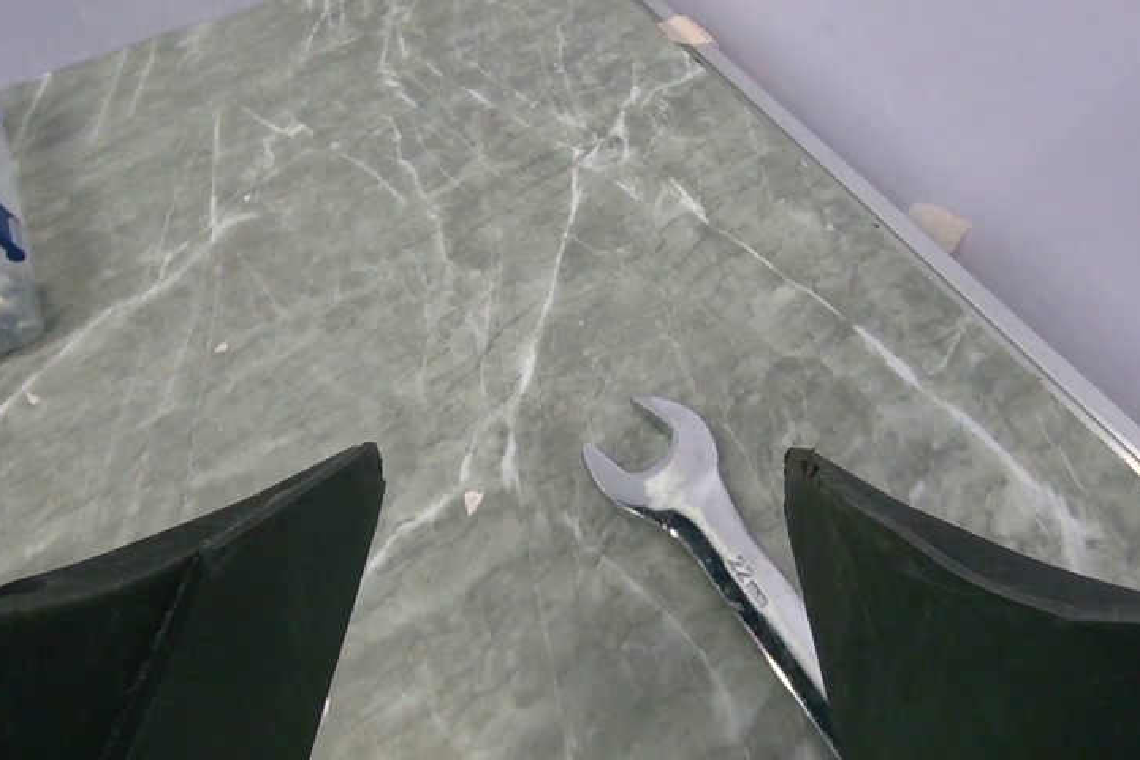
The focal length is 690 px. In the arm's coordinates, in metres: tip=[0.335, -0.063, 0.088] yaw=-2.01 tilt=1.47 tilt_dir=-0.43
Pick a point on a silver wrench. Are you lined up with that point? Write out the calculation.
Silver wrench: at (673, 494)
Spot straight below the gripper: (614, 583)
Error right in the picture ≈ 0.020 m
Error up in the picture ≈ 0.025 m
Picture right, in the arm's axes = (cos(yaw), sin(yaw)) = (cos(-2.01), sin(-2.01)) = (-0.425, -0.905)
Picture up, in the arm's axes = (-sin(yaw), cos(yaw)) = (0.905, -0.425)
Move = error right × picture right + error up × picture up = 0.020 × (-0.425, -0.905) + 0.025 × (0.905, -0.425) = (0.014, -0.029) m
Goal = tip + move = (0.335, -0.063) + (0.014, -0.029) = (0.349, -0.092) m
Length of the move = √(0.014² + (-0.029)²) = 0.032 m
Lined up (within 0.02 m)? 0.032 ≥ 0.02, so no
